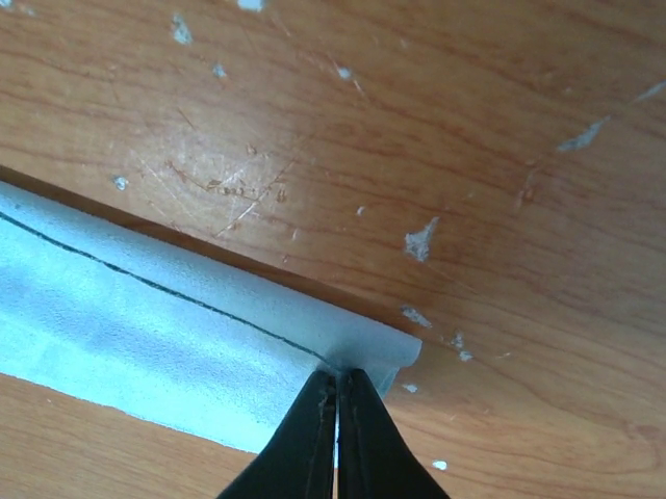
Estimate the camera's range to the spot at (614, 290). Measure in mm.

approx. 74 millimeters

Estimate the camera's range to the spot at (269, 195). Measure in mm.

approx. 75 millimeters

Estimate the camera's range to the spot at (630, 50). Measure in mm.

approx. 55 millimeters

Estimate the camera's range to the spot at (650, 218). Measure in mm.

approx. 66 millimeters

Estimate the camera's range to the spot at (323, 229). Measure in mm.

approx. 76 millimeters

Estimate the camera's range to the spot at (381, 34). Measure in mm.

approx. 59 millimeters

